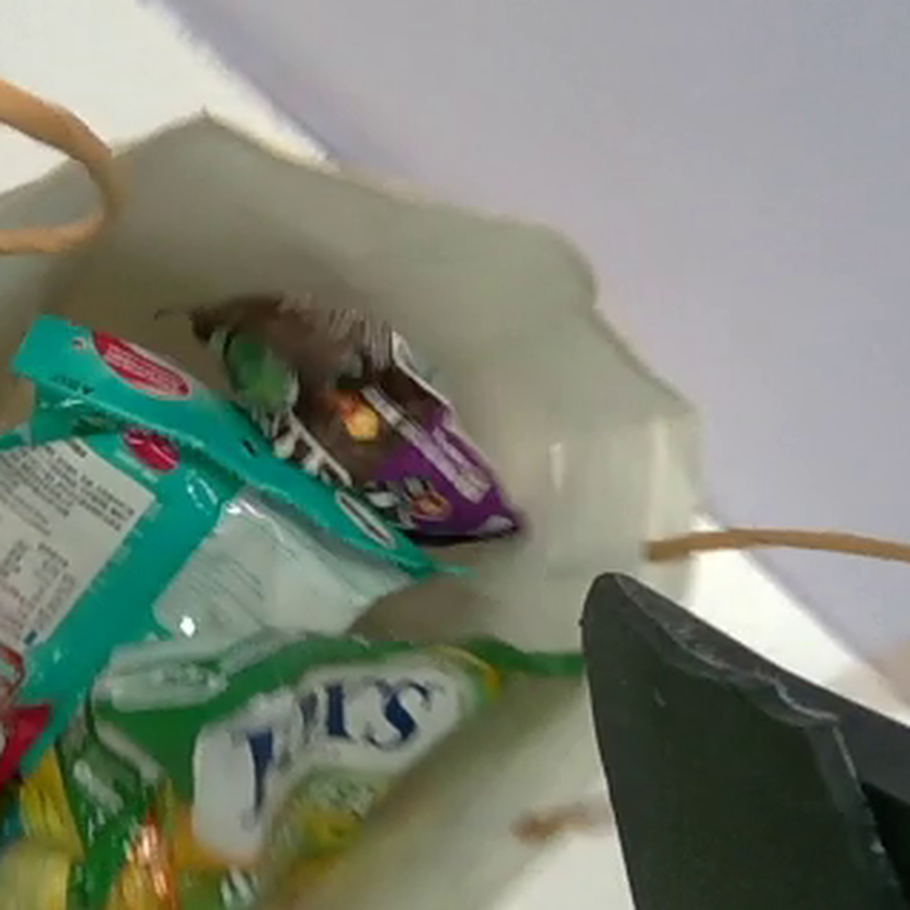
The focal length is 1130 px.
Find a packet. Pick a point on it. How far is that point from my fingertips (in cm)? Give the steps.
Where the fingertips would meet: pixel (270, 600), depth ≈ 14.9 cm
Packet: pixel (213, 779), depth ≈ 23.1 cm
Forward = object depth − fingertip depth = 23.1 − 14.9 = 8.2 cm
Right of the fingertips ≈ -1.5 cm
Down from the fingertips ≈ 4.6 cm
Straight-line distance = √(forward² + right² + down²) = √(8.2² + (-1.5)² + 4.6²) = 9.5 cm
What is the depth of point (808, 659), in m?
0.540
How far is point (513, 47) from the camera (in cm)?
47.4
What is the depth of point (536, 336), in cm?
30.4
